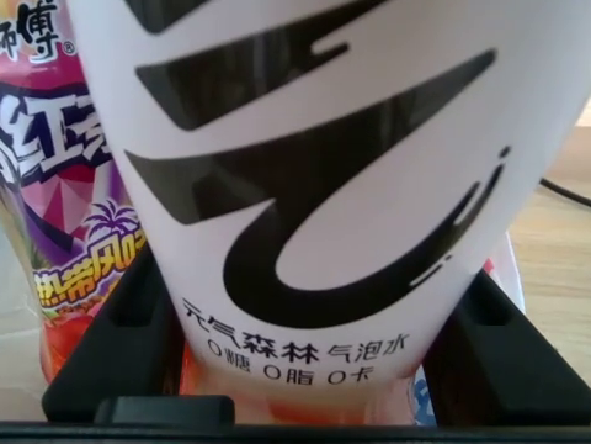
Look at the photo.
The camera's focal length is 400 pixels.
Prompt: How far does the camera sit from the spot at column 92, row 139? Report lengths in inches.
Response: 3.7

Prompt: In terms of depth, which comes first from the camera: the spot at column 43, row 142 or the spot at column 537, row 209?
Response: spot at column 43, row 142

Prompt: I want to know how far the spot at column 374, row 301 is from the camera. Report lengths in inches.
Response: 2.4

